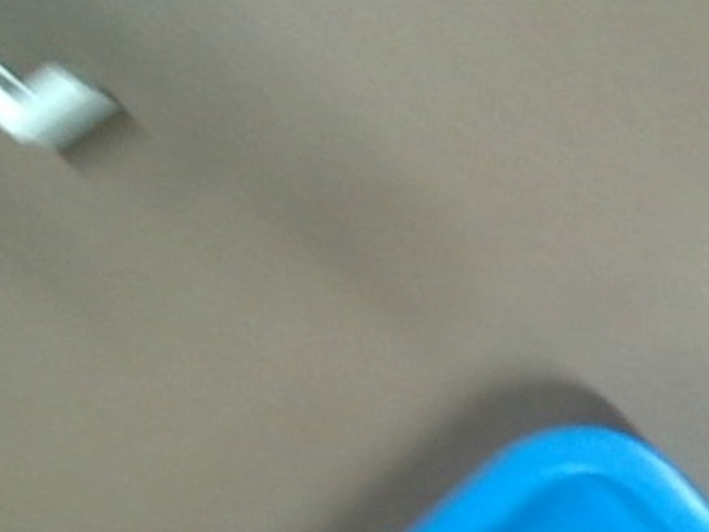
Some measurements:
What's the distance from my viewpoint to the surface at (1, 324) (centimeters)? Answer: 32.2
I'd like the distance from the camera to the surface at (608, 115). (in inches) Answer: 11.3
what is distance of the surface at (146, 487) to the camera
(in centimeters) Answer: 32.2
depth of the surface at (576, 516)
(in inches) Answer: 11.8
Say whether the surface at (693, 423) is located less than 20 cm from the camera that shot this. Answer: no
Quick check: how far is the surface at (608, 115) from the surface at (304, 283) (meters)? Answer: 0.108
